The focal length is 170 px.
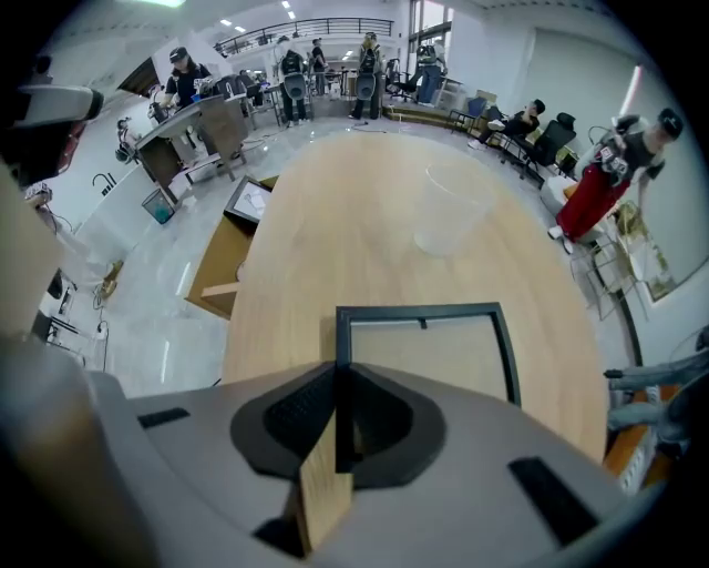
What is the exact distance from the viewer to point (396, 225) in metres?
0.191

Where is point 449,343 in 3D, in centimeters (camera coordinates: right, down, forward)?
(8.3, 4.8, 11.7)

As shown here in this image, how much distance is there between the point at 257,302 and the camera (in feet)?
0.493

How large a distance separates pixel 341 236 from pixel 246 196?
30.5 centimetres

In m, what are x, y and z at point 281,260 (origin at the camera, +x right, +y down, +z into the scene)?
(-0.068, -0.025, 0.173)

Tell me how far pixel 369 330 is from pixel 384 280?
5.5 cm

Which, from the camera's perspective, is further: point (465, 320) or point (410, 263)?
point (410, 263)

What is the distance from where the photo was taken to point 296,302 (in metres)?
0.150

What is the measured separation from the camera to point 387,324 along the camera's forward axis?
4.91 inches

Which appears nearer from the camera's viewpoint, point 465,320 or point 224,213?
point 465,320

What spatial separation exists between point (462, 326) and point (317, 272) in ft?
0.462

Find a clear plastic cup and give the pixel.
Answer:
[447, 216]

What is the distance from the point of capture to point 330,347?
130mm

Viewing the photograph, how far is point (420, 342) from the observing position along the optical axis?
0.119m

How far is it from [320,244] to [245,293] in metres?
0.094

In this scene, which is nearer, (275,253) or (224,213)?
(275,253)

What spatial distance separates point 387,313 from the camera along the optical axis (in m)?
0.123

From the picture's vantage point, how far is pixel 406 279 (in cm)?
15.6
